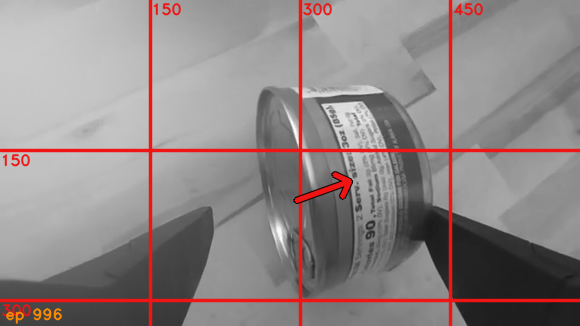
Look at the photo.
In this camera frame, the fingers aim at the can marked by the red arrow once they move up.
